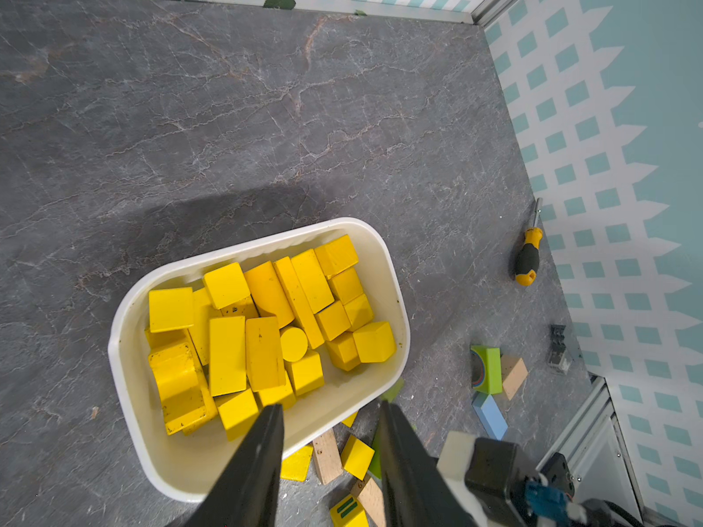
Prompt: Depth to the screwdriver near (526, 261), please. Answer in mm. Tell me briefly.
Response: Maybe 522 mm.

Prompt: Quick one: depth of pixel (160, 117), in mm? Answer in a sentence.
Response: The depth is 266 mm.

Prompt: Tell me which of pixel (83, 480) and pixel (440, 486) is more distant from the lens. Answer in a sentence.
Response: It would be pixel (83, 480).

Prompt: Give me the difference in range between pixel (140, 220) and pixel (490, 487), the first being farther. Answer in mm. Tell me briefly.
Response: by 74 mm

Prompt: What's the camera depth reading for pixel (306, 299), in mm? Tell me briefly.
Response: About 294 mm from the camera.

Prompt: How far is pixel (552, 370) from where the picture was taken, in mm? Answer in a sentence.
Response: That's 565 mm.

